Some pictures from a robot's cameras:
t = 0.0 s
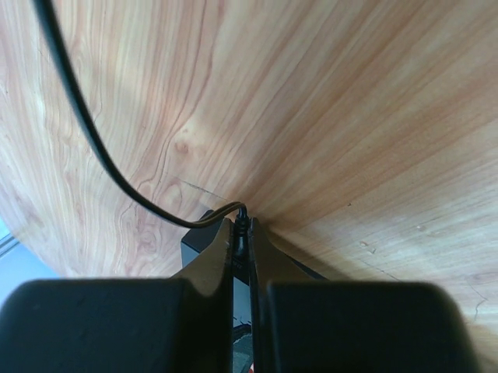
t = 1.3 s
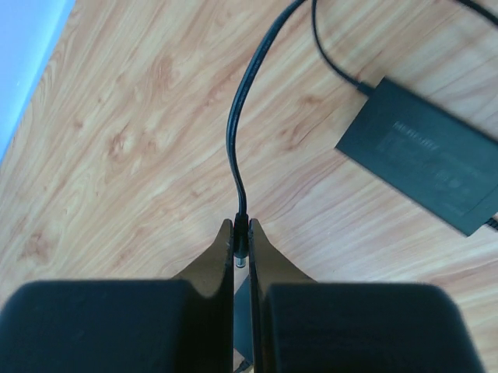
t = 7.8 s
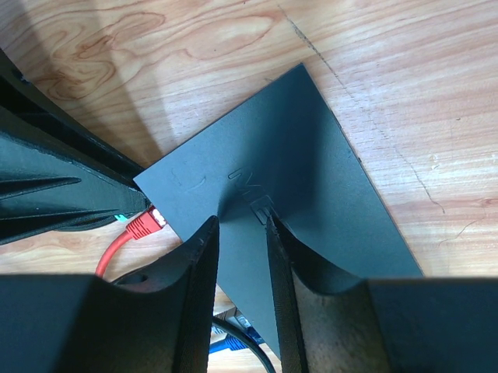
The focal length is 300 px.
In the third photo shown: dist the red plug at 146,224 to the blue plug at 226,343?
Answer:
4.1in.
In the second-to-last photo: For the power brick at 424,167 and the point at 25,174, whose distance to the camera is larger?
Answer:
The point at 25,174.
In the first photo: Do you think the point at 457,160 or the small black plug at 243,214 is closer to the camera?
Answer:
The point at 457,160.
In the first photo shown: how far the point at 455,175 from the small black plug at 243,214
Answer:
3.4in.
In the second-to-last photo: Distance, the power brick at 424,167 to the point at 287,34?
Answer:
5.8in.
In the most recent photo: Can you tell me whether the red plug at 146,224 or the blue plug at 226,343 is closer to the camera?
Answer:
The red plug.
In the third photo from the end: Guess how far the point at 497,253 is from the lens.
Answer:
3.6in.
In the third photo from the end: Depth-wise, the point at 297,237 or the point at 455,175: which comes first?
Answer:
The point at 455,175.
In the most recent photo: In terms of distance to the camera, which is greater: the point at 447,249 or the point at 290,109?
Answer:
The point at 447,249.
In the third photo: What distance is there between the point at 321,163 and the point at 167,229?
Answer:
4.3in.
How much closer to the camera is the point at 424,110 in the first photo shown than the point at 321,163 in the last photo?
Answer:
2.1in.
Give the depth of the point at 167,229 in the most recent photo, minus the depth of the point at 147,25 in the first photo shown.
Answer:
3.2in.
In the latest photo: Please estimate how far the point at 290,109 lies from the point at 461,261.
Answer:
5.2in.
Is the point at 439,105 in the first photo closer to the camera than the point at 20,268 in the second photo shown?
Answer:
Yes.
